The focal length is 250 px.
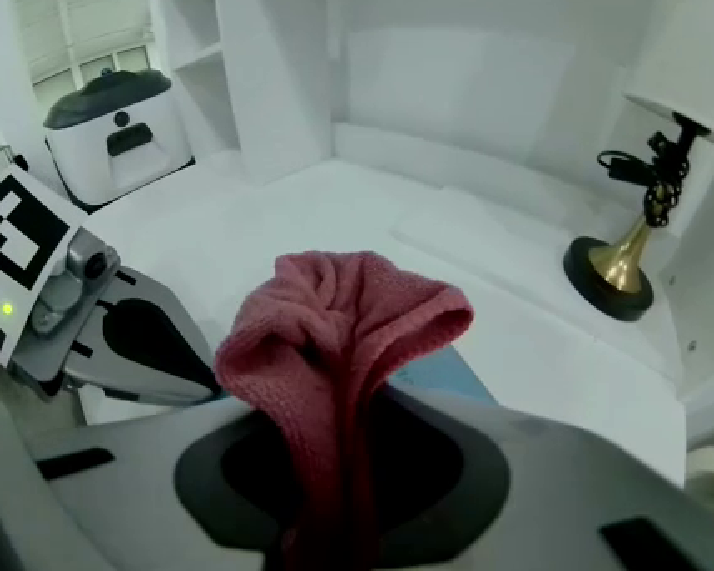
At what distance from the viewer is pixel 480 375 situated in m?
0.20

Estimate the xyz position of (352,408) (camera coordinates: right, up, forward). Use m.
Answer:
(-0.002, -0.052, 0.100)

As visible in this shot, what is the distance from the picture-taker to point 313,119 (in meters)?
0.45

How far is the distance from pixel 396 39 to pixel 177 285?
21.64 inches

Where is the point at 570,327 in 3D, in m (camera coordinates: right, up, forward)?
(0.234, -0.050, 0.231)

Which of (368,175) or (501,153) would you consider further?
(368,175)

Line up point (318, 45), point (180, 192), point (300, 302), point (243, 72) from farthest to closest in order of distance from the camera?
point (180, 192) > point (318, 45) > point (243, 72) > point (300, 302)

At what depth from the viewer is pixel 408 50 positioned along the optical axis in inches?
13.50

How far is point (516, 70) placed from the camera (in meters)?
0.27

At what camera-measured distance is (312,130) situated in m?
0.47

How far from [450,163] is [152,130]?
3.244 feet

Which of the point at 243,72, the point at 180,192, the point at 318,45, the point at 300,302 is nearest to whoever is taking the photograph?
the point at 300,302

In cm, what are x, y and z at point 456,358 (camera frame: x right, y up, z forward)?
(8.4, -6.2, 20.2)

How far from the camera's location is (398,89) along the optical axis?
1.327 feet

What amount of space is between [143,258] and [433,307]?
0.40 metres

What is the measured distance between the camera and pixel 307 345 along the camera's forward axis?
0.10 metres

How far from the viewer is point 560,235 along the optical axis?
325 mm

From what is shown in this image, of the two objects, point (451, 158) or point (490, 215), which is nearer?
point (490, 215)

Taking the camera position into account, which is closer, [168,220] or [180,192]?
[168,220]

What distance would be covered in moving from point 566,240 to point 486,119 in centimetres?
24.1

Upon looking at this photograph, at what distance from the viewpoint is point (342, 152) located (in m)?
0.53

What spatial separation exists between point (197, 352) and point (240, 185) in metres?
0.39

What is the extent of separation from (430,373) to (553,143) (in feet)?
1.33
